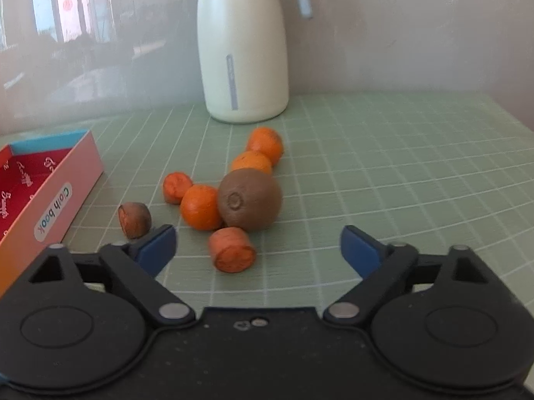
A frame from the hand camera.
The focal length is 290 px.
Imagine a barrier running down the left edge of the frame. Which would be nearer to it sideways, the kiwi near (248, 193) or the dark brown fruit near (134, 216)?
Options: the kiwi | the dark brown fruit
the dark brown fruit
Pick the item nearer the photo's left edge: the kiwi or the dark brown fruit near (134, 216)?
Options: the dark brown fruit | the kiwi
the dark brown fruit
